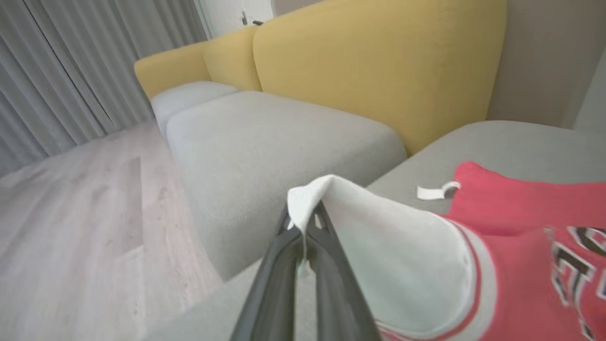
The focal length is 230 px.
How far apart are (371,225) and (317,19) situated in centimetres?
90.2

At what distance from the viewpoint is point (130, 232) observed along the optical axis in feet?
3.316

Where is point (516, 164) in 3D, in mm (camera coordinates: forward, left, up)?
(347, -331, 25)

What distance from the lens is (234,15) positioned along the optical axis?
193.2 centimetres

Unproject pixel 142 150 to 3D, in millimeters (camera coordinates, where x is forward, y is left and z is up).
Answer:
(1910, 1347, 255)

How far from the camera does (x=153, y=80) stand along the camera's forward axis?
221.7 centimetres

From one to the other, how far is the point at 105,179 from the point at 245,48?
1.313 metres

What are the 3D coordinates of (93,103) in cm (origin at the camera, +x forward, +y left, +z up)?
(250.1, 235.2, 86.9)

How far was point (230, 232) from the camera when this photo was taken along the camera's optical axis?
45.1 cm

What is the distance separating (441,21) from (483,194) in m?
0.426

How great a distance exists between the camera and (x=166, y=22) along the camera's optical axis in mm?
2594

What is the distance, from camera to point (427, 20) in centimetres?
50.5

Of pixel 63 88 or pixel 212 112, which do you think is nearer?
pixel 212 112

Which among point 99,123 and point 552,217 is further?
point 99,123

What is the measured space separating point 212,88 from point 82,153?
5.539ft

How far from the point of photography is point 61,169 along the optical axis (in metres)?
1.948

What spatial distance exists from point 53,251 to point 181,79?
1.819 meters

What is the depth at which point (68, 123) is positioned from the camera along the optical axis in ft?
7.985

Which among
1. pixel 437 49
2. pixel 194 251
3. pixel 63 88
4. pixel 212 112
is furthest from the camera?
pixel 63 88

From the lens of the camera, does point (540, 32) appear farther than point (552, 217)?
Yes

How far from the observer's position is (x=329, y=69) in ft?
2.692

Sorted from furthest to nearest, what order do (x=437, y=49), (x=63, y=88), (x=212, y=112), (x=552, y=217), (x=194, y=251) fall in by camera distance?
1. (x=63, y=88)
2. (x=212, y=112)
3. (x=194, y=251)
4. (x=437, y=49)
5. (x=552, y=217)

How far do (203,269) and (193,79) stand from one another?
212.2 cm
